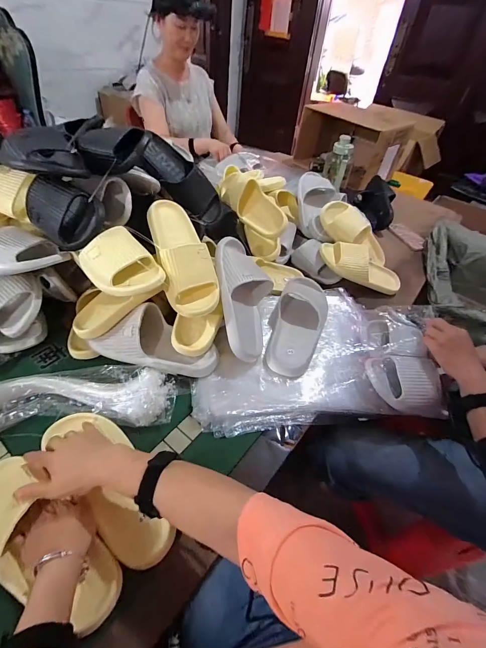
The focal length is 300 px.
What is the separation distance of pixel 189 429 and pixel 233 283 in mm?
290

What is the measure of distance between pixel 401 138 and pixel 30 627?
5.442ft

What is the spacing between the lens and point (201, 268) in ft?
1.888

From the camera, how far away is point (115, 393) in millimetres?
531

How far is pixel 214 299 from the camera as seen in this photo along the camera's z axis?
59.1 centimetres

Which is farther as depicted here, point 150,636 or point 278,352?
point 278,352

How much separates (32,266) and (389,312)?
0.719 m

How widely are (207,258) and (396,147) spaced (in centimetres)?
115.1

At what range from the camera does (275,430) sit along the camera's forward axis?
543 mm

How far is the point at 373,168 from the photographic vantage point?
1219mm

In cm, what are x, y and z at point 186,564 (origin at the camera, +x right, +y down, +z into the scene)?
(-7.5, 32.1, 39.9)

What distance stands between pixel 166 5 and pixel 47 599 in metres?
1.685

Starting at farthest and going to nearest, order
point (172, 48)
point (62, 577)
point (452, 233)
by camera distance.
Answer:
point (172, 48) → point (452, 233) → point (62, 577)

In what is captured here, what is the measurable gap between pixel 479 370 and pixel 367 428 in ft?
0.740

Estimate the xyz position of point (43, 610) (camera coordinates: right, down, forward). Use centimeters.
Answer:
(-20.4, 29.3, 30.6)

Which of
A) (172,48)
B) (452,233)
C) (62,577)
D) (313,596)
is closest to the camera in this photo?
(313,596)

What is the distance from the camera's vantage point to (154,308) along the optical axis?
613mm

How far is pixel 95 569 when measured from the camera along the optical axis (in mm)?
369

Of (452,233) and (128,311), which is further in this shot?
(452,233)

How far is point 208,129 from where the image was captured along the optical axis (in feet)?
4.574

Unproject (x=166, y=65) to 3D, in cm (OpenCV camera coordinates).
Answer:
(-33.0, -112.4, 130.1)

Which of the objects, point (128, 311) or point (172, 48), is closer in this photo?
point (128, 311)

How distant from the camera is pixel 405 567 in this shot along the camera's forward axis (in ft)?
3.448
